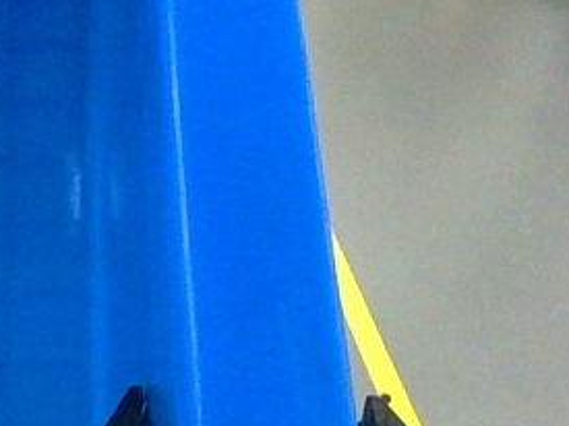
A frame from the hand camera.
(1) From the camera, how far is pixel (x=71, y=422)? (in millimetres) Digits only.
Solution: 215
(2) How far from pixel (x=294, y=129) is pixel (x=85, y=242)? (in millimetres) Digits only.
Solution: 164
(3) Report the depth value at pixel (x=52, y=288). (in millimetres) Digits only.
Solution: 227
